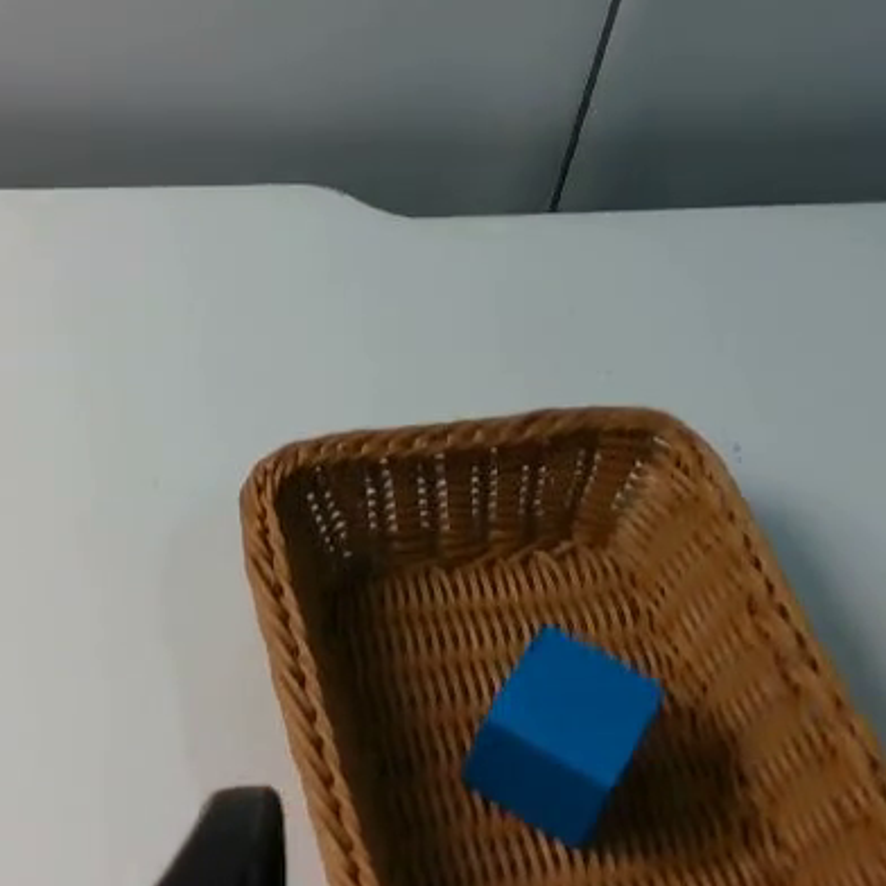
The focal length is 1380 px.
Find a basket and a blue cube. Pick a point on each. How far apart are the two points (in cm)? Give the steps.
Basket: pixel (762, 862), depth ≈ 51.8 cm
Blue cube: pixel (572, 710), depth ≈ 48.9 cm
Gap across the image ≈ 9.6 cm
Depth gap = 51.8 − 48.9 = 2.9 cm
Straight-line distance = √(gap across the image² + depth gap²) = √(9.6² + 2.9²) = 10.0 cm
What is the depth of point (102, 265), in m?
0.701
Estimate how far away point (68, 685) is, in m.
0.548
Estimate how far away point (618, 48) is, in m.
0.754
